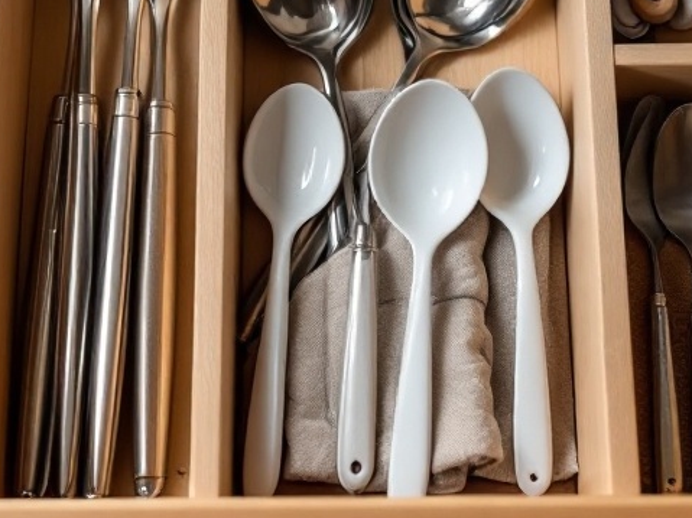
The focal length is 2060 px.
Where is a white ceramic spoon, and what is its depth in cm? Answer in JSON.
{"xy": [520, 211], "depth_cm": 59.5}
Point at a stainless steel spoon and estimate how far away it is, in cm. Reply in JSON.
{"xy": [361, 231], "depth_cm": 58.3}
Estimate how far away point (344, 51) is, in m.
0.63
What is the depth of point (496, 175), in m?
0.60
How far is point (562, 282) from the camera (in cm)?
60.1
